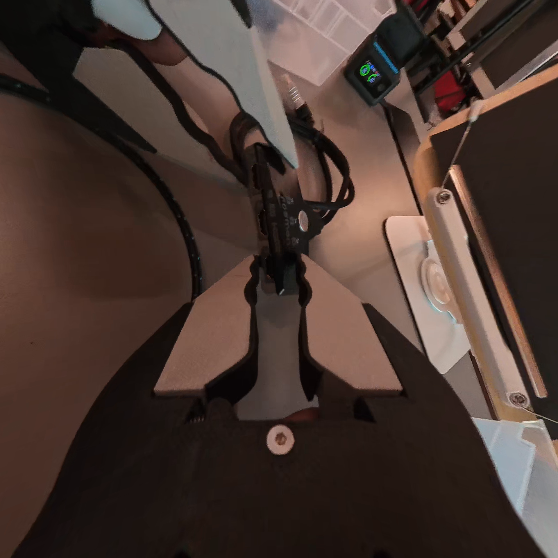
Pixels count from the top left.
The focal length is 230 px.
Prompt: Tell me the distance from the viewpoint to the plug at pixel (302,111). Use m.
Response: 0.26m

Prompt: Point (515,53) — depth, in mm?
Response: 488mm

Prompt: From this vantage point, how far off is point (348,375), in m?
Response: 0.07m

